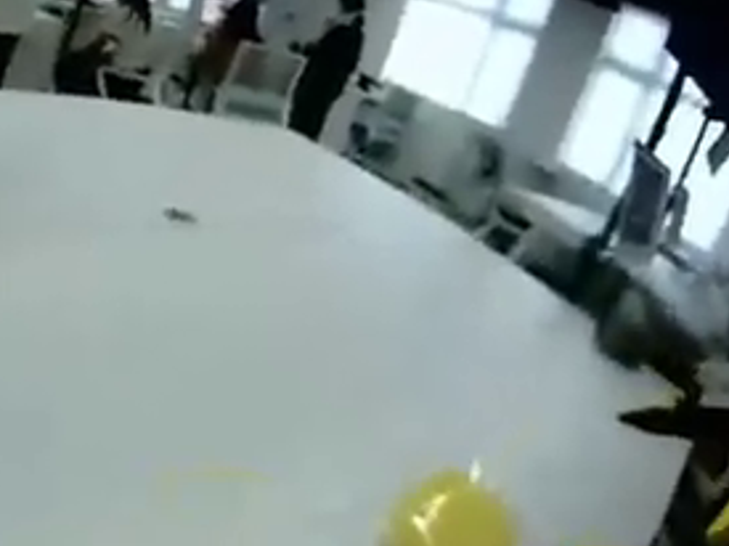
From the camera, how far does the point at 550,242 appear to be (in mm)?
2305

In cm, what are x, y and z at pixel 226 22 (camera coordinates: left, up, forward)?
(82.7, 162.9, 329.0)

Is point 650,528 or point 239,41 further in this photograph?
point 239,41

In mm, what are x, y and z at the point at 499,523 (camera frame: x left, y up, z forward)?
(-90, -152, 318)

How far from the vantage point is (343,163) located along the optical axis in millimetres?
1287

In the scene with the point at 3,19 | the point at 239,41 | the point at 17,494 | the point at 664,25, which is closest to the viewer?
the point at 17,494

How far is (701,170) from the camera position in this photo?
141.73 inches

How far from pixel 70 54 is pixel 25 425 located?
3.140 m

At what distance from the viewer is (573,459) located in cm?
50.7

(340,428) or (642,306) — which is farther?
(642,306)

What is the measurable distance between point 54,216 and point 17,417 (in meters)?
0.293

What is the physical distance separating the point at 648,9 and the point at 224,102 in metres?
3.590

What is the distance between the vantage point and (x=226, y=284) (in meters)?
0.527

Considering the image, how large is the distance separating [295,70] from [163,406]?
3114 millimetres

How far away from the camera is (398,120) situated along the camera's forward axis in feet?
15.179

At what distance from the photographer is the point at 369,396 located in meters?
0.457

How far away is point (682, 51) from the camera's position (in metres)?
0.846

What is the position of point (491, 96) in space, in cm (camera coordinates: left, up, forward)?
(-117.4, 153.3, 472.3)

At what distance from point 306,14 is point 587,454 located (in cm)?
610.7

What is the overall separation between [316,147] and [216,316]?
94.8 cm

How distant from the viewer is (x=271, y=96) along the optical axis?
3188mm

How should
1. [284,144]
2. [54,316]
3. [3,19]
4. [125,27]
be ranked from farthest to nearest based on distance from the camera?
1. [125,27]
2. [3,19]
3. [284,144]
4. [54,316]
